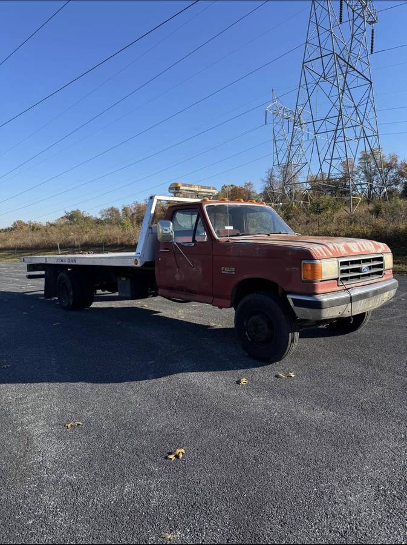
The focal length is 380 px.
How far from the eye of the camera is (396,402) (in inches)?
143

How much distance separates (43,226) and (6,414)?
61.5 metres

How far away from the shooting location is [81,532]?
2.18 m

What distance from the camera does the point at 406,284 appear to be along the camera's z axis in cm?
1027

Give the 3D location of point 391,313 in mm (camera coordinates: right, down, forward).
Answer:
(3509, 762, 7082)

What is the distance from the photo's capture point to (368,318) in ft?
19.2

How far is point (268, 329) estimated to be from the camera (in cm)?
470

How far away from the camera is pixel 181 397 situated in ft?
12.8

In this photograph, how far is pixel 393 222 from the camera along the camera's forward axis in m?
18.0

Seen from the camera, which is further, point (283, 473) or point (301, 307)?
point (301, 307)

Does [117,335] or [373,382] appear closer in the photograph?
[373,382]

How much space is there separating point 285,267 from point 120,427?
8.07 ft

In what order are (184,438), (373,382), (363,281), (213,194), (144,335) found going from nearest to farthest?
(184,438), (373,382), (363,281), (144,335), (213,194)

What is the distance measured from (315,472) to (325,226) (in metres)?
19.2

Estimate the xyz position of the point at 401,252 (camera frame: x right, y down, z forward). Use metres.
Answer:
(8.25, -0.82, 15.83)

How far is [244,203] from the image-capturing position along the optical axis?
622 centimetres

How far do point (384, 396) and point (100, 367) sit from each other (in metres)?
3.28

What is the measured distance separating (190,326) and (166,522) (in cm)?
457

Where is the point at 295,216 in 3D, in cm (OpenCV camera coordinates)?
(571, -347, 2358)

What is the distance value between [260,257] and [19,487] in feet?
10.9

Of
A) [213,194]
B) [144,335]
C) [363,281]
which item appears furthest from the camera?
[213,194]

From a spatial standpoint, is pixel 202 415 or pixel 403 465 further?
pixel 202 415

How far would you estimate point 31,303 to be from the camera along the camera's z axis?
32.2 feet
